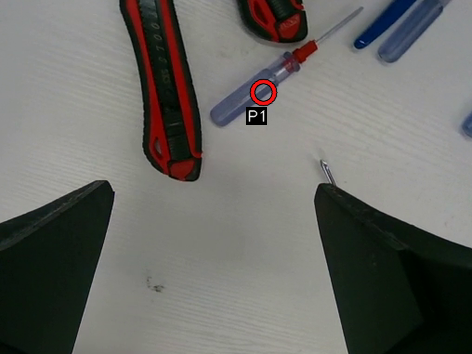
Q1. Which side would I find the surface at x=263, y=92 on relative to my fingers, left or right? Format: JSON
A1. {"answer": "right"}

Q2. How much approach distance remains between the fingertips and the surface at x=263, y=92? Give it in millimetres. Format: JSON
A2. {"answer_mm": 105}

